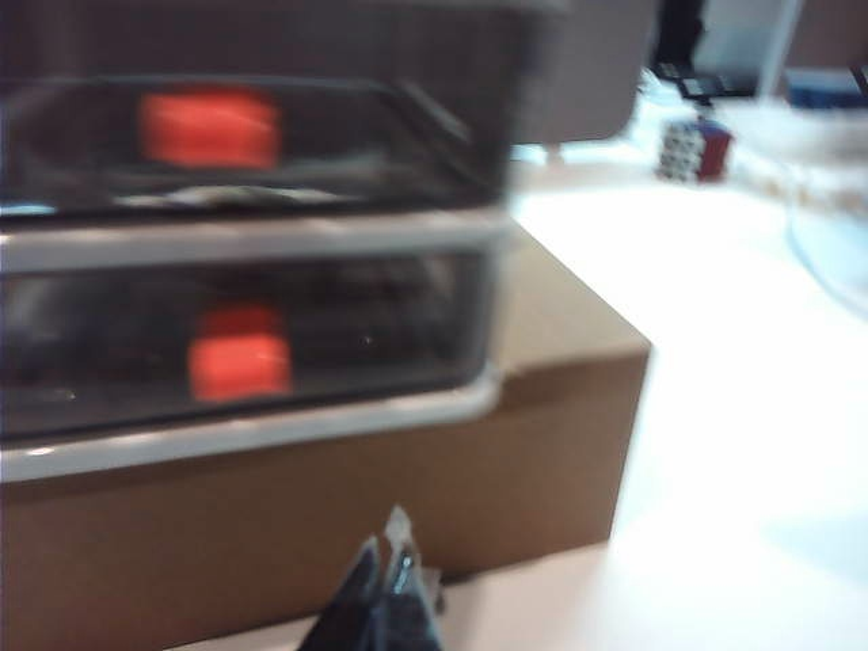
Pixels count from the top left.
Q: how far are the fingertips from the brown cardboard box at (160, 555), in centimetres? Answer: 12.1 centimeters
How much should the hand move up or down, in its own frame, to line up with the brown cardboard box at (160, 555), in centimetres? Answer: 7.0 centimeters down
